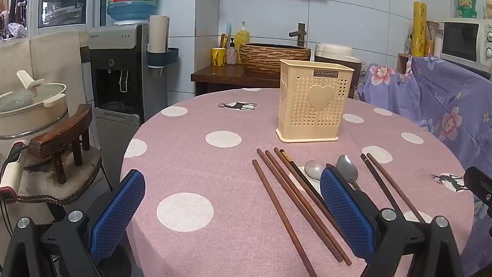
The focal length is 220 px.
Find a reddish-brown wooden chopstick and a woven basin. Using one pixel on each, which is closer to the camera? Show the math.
Reddish-brown wooden chopstick: at (254, 161), depth ~ 35.5 cm
Woven basin: at (262, 58), depth ~ 101.4 cm
Compare the depths: 35.5 < 101.4
Closer to the camera: reddish-brown wooden chopstick
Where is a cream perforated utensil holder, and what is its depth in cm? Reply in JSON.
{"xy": [313, 95], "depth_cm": 39.4}
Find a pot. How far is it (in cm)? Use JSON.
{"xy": [45, 102], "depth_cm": 38.6}
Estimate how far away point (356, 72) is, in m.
0.88
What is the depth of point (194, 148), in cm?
39.5
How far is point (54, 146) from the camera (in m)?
0.35
